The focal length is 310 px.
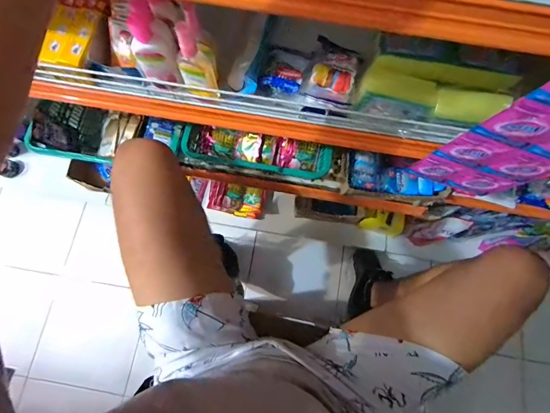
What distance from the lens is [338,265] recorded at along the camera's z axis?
3.373ft

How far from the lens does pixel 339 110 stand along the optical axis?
18.00 inches

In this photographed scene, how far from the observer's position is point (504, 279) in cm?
45.1

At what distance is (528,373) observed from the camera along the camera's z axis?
0.940 meters

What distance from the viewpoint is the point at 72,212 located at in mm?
1054

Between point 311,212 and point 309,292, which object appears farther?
point 309,292

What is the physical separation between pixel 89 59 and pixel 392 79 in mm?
447

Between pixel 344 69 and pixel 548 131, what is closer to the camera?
pixel 548 131

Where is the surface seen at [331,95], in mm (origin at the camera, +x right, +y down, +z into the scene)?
(83, -162, 446)

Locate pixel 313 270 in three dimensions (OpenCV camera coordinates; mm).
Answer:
(126, 207, 1032)

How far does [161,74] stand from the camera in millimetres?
446

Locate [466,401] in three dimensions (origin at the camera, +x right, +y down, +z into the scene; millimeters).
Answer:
(658, 663, 1090)

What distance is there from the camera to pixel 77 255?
1066 millimetres

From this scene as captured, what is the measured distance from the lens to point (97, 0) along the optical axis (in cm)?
46.8

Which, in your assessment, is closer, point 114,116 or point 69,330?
point 114,116

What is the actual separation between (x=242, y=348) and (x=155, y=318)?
136mm

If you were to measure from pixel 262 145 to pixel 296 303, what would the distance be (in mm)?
574

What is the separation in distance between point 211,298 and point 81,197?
0.816 meters

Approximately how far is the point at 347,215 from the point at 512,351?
27.24 inches

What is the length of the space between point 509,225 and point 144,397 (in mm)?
971

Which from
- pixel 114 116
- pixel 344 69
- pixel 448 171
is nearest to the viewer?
pixel 344 69

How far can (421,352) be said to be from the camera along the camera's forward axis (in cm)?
46.0

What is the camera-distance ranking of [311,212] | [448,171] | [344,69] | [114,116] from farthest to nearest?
[311,212]
[114,116]
[448,171]
[344,69]
